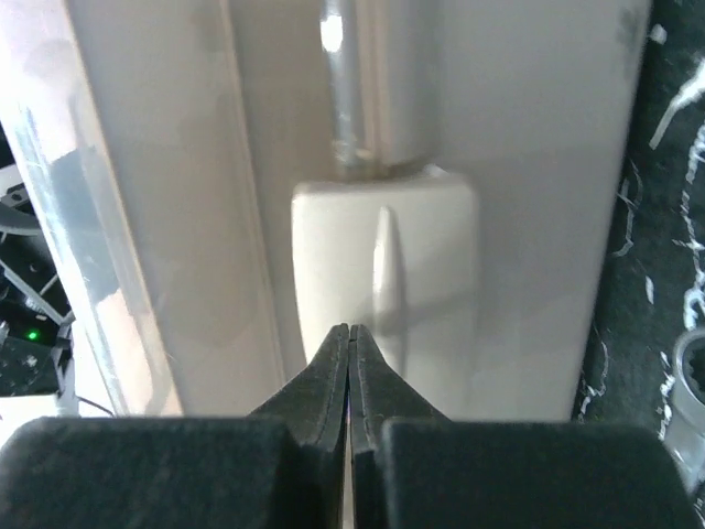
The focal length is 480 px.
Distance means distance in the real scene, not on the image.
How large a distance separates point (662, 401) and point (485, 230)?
0.108 m

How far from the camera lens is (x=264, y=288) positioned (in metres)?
0.160

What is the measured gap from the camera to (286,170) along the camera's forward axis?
143 millimetres

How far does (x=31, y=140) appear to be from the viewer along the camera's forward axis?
126 millimetres

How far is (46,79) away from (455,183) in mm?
112

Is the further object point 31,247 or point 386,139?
point 31,247

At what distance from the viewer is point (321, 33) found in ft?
0.438

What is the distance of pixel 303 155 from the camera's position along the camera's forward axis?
0.142 m

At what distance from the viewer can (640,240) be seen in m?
0.191

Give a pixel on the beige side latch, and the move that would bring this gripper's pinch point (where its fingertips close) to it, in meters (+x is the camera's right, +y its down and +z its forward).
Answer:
(383,259), offset (0.011, -0.022, -0.001)

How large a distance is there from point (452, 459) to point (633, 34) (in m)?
0.184

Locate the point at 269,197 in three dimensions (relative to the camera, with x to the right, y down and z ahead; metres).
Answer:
(-0.025, -0.020, 0.145)

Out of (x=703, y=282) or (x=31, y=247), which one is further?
(x=31, y=247)

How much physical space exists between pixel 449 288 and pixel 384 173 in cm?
4.5

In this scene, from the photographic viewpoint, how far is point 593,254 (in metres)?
0.200

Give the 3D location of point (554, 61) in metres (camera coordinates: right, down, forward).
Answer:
(0.067, -0.067, 0.157)

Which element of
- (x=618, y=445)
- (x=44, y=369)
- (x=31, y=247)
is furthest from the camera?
(x=44, y=369)

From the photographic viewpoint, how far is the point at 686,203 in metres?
0.168
